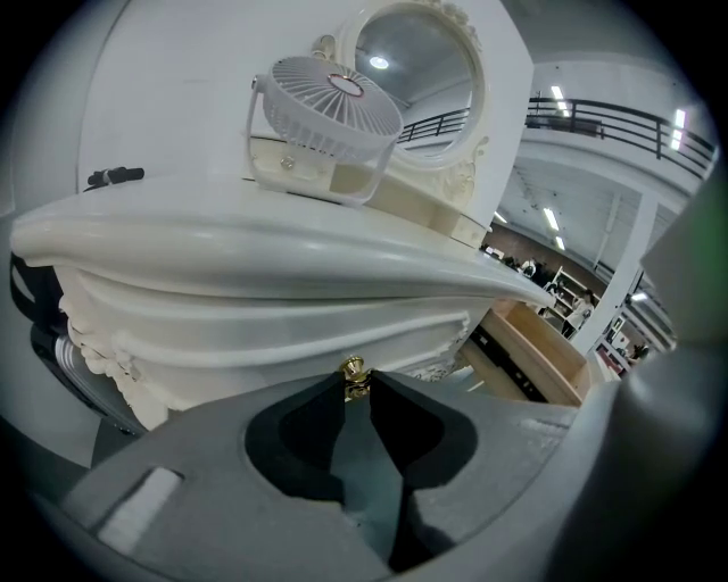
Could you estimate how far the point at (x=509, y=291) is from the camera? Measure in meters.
Roughly 0.18 meters.

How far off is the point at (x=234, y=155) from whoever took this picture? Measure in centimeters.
Somewhere near 24 centimeters.

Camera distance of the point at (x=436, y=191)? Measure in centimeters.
It's roughly 50 centimeters from the lens.

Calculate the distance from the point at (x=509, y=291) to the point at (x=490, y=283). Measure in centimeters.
About 7 centimeters, straight-line.

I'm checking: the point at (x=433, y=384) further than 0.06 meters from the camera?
Yes

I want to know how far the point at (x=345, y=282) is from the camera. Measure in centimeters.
The depth is 7 centimeters.

